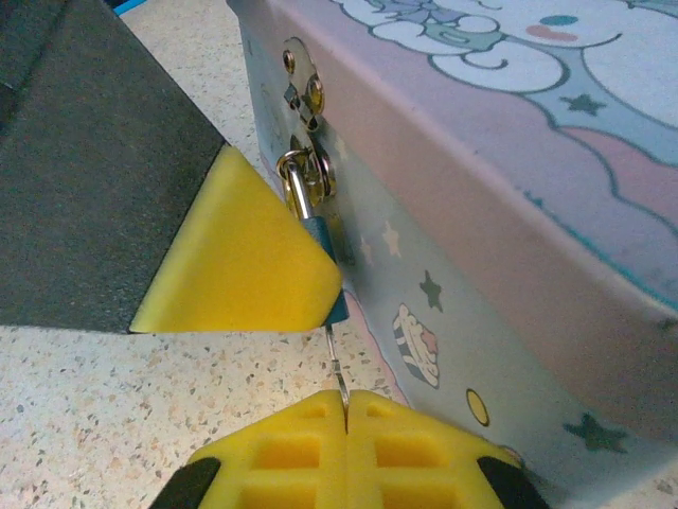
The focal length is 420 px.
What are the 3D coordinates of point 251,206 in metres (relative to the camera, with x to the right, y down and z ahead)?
(-0.016, -0.009, 0.073)

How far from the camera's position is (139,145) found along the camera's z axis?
0.217 feet

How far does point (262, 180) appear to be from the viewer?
7.4 centimetres

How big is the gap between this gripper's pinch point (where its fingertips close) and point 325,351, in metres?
0.060

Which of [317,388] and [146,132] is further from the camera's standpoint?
[317,388]

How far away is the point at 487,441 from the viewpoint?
0.225 feet

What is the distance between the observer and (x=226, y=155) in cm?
6.9

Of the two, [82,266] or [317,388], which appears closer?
[82,266]

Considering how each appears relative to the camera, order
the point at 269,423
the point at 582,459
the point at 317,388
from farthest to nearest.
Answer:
the point at 317,388 > the point at 269,423 > the point at 582,459

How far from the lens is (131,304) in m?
0.068

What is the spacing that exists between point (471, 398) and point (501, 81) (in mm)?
53

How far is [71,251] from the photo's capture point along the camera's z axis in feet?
0.214

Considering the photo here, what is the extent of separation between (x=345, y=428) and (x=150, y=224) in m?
0.048

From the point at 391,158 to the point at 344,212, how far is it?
34 millimetres

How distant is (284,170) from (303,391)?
0.264ft

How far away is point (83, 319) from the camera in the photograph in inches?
2.63

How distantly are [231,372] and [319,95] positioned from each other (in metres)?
0.113

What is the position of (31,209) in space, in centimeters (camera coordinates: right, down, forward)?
(-4.8, -0.8, 6.4)

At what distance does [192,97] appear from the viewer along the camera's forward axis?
0.997ft

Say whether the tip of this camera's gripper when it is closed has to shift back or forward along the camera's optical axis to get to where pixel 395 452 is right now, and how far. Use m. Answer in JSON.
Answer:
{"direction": "back", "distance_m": 0.020}

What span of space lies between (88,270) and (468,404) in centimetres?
6.9

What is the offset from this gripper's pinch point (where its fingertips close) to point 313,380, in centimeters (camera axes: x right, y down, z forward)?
(-1.1, 0.8, 5.4)

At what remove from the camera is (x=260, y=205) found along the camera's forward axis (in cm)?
7.4

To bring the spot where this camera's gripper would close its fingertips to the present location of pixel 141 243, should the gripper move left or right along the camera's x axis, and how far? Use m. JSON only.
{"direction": "left", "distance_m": 0.034}

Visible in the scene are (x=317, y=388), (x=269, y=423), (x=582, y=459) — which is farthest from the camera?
(x=317, y=388)

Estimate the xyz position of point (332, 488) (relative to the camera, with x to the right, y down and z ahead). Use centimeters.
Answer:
(-0.1, 3.2, 5.7)
